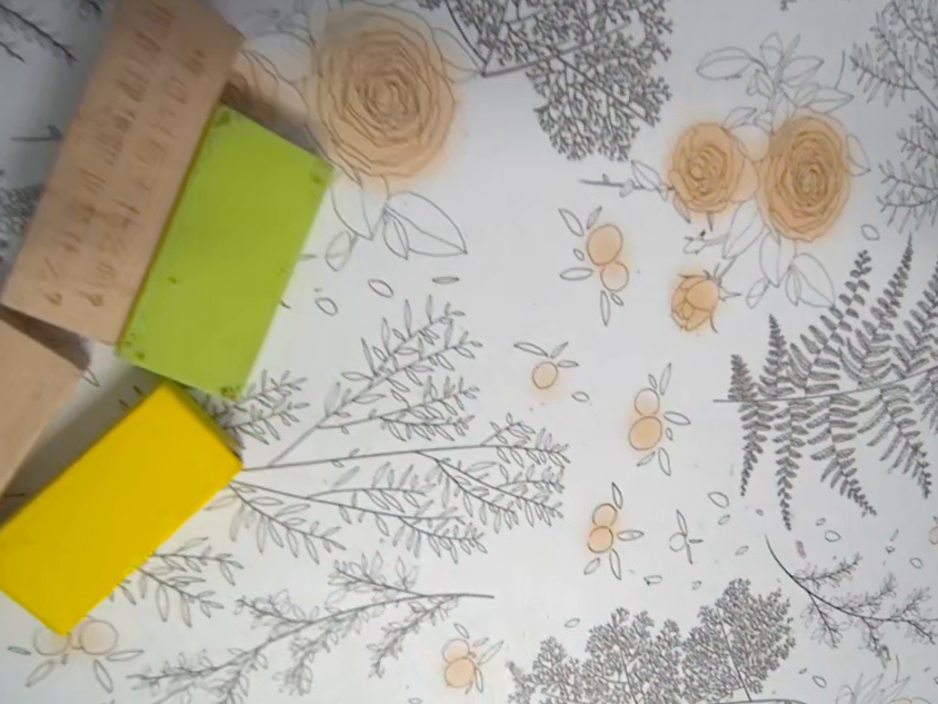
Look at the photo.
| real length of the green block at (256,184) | 2.4 inches |
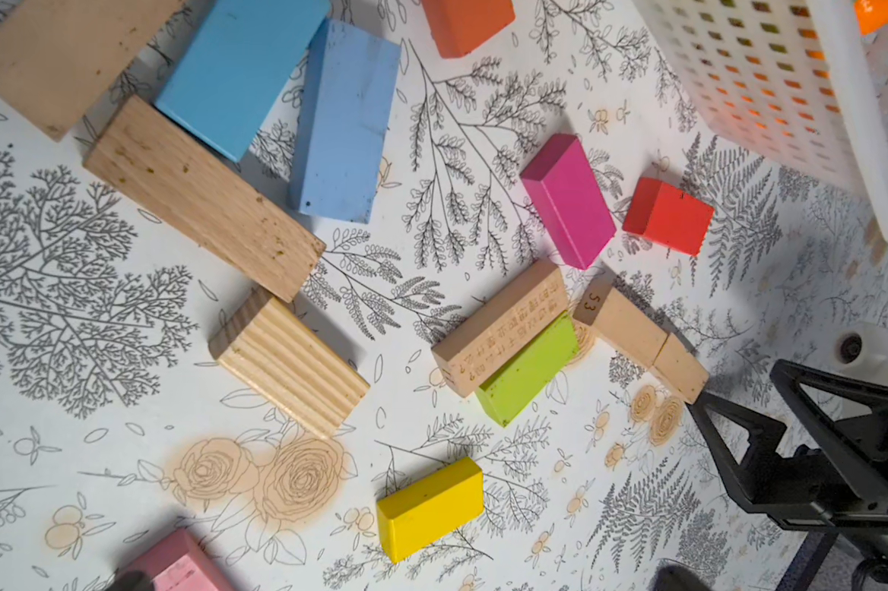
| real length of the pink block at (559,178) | 2.5 inches |
